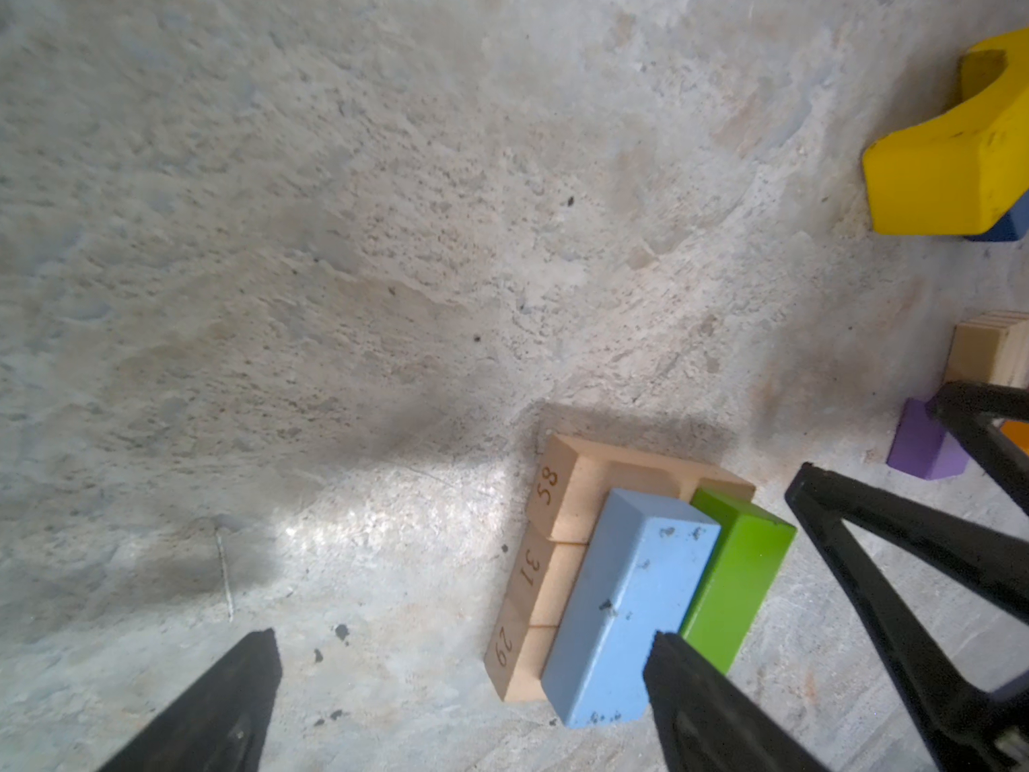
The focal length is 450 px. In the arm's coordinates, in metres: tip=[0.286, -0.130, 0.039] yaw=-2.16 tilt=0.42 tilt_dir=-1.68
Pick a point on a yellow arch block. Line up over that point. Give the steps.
Yellow arch block: at (987, 140)
Where the gripper would land: (413, 560)
Error right in the image ~ 0.150 m
Error up in the image ~ 0.103 m
Image right, in the arm's axes = (cos(yaw), sin(yaw)) = (cos(-2.16), sin(-2.16)) = (-0.556, -0.831)
Image up, in the arm's axes = (-sin(yaw), cos(yaw)) = (0.831, -0.556)
Move = error right * image right + error up * image up = 0.150 * (-0.556, -0.831) + 0.103 * (0.831, -0.556) = (0.002, -0.182) m
New position = tip + move = (0.286, -0.130) + (0.002, -0.182) = (0.288, -0.312) m
Length of the move = sqrt(0.002**2 + (-0.182)**2) = 0.182 m
Already lined up (within 0.02 m)? 0.182 >= 0.02, so no
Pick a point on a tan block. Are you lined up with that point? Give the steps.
Tan block: at (990, 348)
Where the gripper would land: (413, 560)
Error right in the image ~ 0.235 m
Error up in the image ~ 0.042 m
Image right, in the arm's axes = (cos(yaw), sin(yaw)) = (cos(-2.16), sin(-2.16)) = (-0.556, -0.831)
Image up, in the arm's axes = (-sin(yaw), cos(yaw)) = (0.831, -0.556)
Move = error right * image right + error up * image up = 0.235 * (-0.556, -0.831) + 0.042 * (0.831, -0.556) = (-0.096, -0.219) m
New position = tip + move = (0.286, -0.130) + (-0.096, -0.219) = (0.190, -0.349) m
Length of the move = sqrt((-0.096)**2 + (-0.219)**2) = 0.239 m
Lined up (within 0.02 m)? 0.239 >= 0.02, so no
